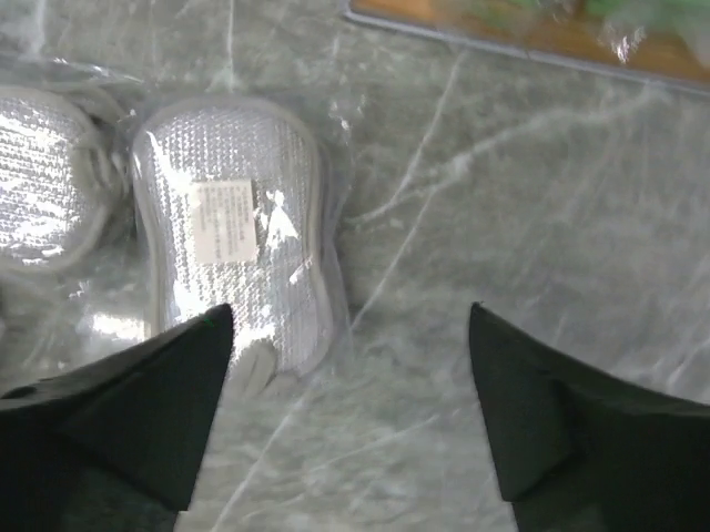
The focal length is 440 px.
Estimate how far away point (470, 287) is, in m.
0.29
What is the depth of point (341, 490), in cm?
29.6
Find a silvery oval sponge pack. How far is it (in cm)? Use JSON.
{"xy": [230, 177], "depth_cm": 21.3}
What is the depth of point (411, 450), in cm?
29.7
